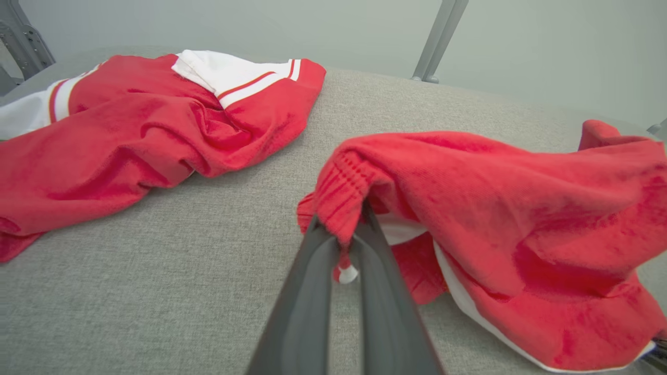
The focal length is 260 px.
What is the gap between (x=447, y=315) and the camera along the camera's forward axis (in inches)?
6.23

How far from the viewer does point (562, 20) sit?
0.577 meters

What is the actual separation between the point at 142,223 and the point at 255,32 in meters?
0.557

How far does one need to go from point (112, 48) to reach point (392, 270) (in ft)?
1.560

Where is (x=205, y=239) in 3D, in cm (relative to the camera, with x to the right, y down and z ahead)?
(-8.1, 3.8, 16.1)

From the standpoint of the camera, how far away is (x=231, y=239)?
0.164m

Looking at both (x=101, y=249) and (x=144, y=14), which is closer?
(x=101, y=249)

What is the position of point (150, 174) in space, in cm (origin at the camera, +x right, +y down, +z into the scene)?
(-11.5, -0.3, 15.9)

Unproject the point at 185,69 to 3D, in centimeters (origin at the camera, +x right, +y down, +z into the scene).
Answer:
(-12.4, -9.4, 21.2)

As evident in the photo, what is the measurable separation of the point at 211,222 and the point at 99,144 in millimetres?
87

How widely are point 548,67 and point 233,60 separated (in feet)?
2.716

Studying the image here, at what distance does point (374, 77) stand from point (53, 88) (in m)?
0.332

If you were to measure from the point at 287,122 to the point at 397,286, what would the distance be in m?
0.168

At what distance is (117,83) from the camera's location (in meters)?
0.187

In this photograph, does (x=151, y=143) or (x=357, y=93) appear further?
(x=357, y=93)

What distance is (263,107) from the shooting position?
209 millimetres

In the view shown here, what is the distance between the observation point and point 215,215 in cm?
17.2

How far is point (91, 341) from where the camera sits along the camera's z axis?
121mm

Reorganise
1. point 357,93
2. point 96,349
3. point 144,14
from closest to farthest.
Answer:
point 96,349 → point 357,93 → point 144,14

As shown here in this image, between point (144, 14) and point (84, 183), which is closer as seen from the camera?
point (84, 183)

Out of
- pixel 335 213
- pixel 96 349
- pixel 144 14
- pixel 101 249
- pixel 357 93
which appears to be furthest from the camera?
pixel 144 14

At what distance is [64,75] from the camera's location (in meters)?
0.273

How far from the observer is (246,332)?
0.136 metres
